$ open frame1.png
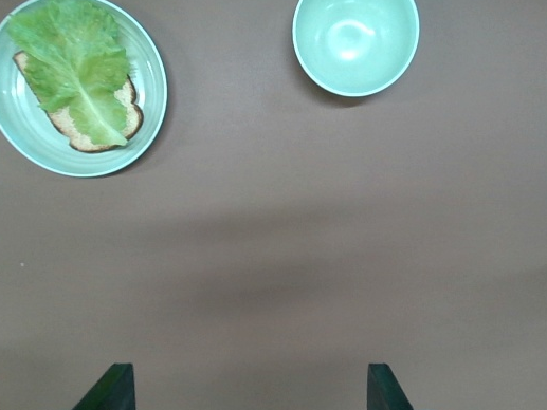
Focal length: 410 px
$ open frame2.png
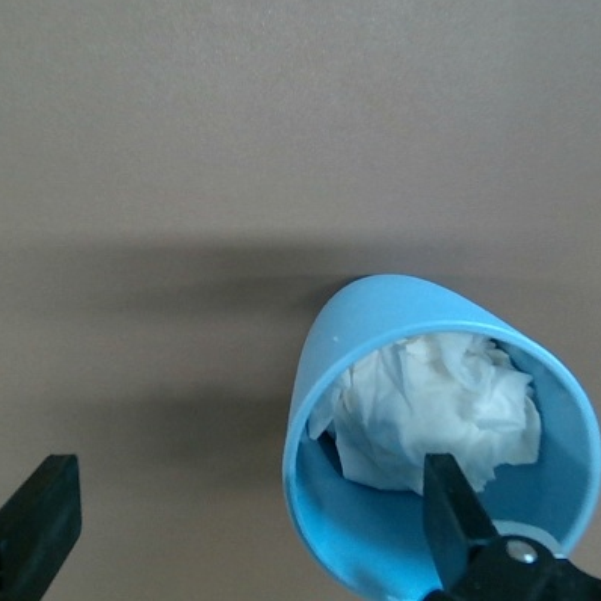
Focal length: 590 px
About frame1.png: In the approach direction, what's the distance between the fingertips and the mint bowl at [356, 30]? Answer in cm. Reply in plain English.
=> Looks like 33.0 cm.
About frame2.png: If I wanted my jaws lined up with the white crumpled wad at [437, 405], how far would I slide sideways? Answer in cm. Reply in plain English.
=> Roughly 5.5 cm to the right.
